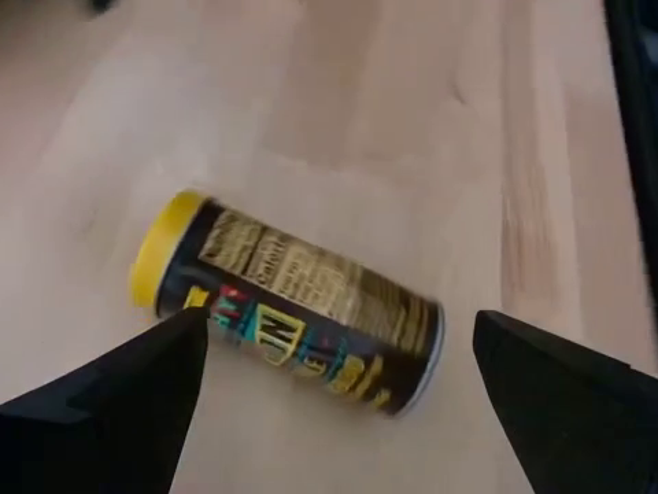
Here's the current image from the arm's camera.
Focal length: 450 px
the spot at (x=538, y=88) vs the spot at (x=310, y=400) nearer	The spot at (x=310, y=400)
range to the spot at (x=108, y=364)	2.8 inches
the spot at (x=543, y=104) or the spot at (x=170, y=271) nearer camera	The spot at (x=170, y=271)
the spot at (x=108, y=364) to the spot at (x=538, y=88) dist	13.4 inches
direct distance the spot at (x=310, y=400)–the spot at (x=170, y=271)	3.3 inches
